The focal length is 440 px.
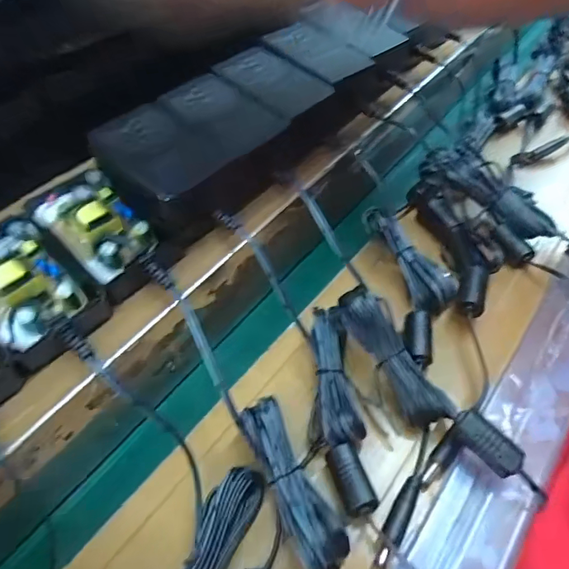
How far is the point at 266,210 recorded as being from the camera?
236 mm

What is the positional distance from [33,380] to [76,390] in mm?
18

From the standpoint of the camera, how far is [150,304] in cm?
20.5

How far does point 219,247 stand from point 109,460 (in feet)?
0.368

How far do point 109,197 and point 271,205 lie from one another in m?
0.083

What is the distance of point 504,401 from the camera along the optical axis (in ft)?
0.680

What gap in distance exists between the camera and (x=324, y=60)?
0.910 ft

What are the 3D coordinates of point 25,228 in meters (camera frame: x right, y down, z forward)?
(-0.123, -0.027, 0.208)

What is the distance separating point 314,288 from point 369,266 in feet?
0.123

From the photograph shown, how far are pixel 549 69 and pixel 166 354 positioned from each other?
0.411 metres

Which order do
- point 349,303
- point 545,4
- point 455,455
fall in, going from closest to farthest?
point 455,455 → point 349,303 → point 545,4

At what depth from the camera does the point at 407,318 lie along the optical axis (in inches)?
9.29

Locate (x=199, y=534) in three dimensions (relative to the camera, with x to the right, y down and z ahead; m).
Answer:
(-0.033, 0.097, 0.171)

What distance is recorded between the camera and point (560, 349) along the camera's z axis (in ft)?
0.727

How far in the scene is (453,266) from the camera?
27.2 centimetres

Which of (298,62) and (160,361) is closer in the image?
(160,361)

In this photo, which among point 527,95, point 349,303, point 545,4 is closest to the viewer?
point 349,303

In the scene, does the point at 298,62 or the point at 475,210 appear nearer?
the point at 298,62

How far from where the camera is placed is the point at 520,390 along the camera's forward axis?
210 millimetres

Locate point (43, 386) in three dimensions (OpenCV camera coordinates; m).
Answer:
(-0.096, 0.041, 0.176)

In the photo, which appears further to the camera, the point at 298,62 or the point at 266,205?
the point at 298,62

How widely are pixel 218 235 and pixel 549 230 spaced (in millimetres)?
192

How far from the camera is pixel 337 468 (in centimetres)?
18.8
